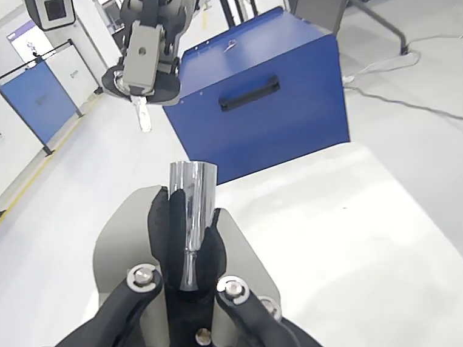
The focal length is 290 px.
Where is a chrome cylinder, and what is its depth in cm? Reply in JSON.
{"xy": [192, 193], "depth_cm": 11.8}
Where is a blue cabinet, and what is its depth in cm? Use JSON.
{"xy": [258, 92], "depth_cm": 64.8}
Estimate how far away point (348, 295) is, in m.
0.402
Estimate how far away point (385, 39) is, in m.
2.350
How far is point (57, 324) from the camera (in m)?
1.526
